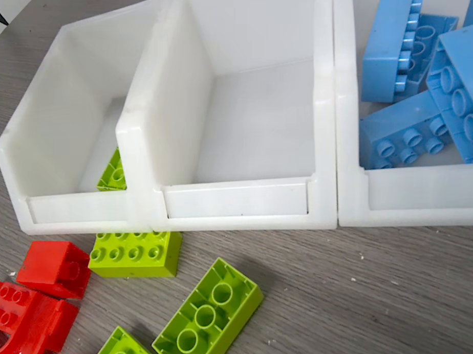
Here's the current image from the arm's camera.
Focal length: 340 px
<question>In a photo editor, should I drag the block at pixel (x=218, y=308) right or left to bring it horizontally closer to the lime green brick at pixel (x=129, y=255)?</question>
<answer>Left</answer>
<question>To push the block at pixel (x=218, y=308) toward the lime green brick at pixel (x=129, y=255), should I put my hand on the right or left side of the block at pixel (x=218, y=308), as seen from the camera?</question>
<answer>Right</answer>
